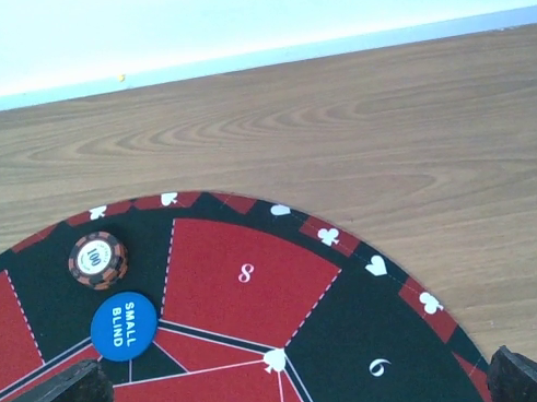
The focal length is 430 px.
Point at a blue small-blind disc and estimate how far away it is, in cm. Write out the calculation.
Location: (125, 322)
Edges: (98, 352), (149, 301)
Apparent size = √((149 - 98)² + (352 - 301)²) = 72 px
True size ≈ 4.8 cm
Depth = focal length · true size / apparent size = 430 · 4.8 / 72 = 28.7 cm
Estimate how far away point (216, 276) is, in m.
0.31
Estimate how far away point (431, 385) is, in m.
0.26
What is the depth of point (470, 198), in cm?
31.1
